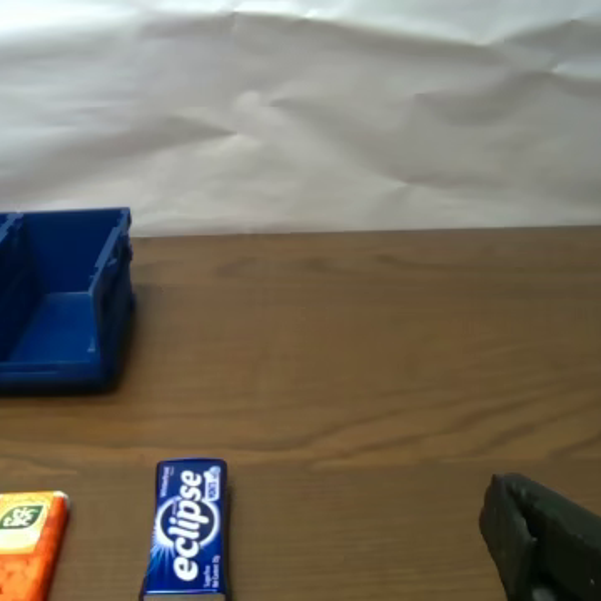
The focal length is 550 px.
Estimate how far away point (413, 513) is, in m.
0.290
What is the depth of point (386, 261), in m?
0.550
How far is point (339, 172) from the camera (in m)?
0.571
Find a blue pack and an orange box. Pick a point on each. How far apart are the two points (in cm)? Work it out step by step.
Blue pack: at (187, 561), depth ≈ 24.5 cm
Orange box: at (15, 553), depth ≈ 25.8 cm
Gap across the image ≈ 8.3 cm
Depth gap = 25.8 − 24.5 = 1.3 cm
Straight-line distance = √(gap across the image² + depth gap²) = √(8.3² + 1.3²) = 8.4 cm
